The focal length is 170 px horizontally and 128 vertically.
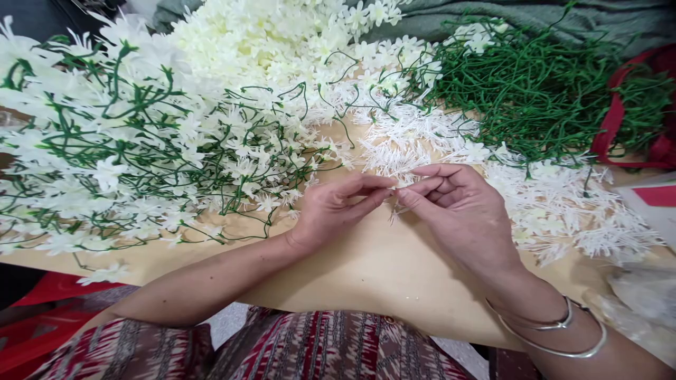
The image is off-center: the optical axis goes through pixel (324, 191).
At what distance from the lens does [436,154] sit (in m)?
0.250

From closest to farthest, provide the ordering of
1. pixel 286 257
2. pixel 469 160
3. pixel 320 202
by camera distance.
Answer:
pixel 320 202, pixel 286 257, pixel 469 160

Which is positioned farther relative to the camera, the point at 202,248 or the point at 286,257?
the point at 202,248

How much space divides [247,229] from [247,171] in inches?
4.90

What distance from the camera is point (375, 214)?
0.787ft

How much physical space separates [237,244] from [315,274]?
0.413 ft

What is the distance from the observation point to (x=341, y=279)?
8.91 inches

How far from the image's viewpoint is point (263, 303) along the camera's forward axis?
0.228 metres

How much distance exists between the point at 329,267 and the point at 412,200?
160 mm

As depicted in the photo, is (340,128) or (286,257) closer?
(286,257)

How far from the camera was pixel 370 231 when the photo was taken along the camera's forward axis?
0.773 ft

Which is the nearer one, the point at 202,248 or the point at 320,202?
the point at 320,202

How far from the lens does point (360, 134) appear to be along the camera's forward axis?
266 mm

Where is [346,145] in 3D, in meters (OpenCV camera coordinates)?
(0.031, -0.088, 0.241)

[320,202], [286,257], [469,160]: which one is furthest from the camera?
[469,160]

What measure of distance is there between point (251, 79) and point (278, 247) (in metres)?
0.334

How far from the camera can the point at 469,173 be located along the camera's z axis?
0.162 m

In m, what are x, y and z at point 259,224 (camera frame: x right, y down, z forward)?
(-0.096, 0.062, 0.249)

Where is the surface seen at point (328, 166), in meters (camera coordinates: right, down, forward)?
(0.007, -0.053, 0.258)

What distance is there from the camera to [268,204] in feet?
0.727

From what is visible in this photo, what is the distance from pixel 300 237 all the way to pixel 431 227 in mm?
131

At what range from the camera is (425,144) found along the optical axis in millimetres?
253

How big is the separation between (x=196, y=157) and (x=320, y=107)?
20.7cm
